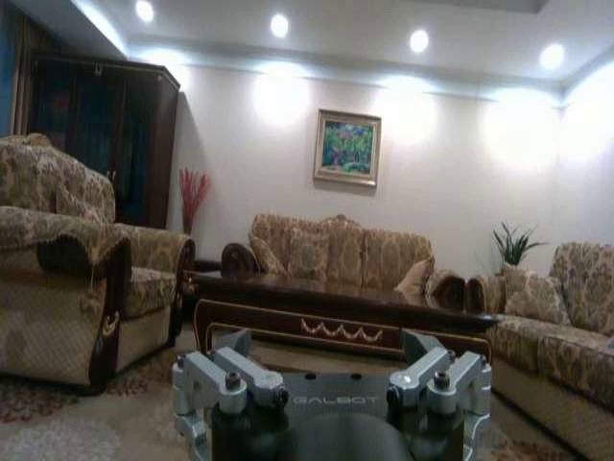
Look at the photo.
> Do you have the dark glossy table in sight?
Yes
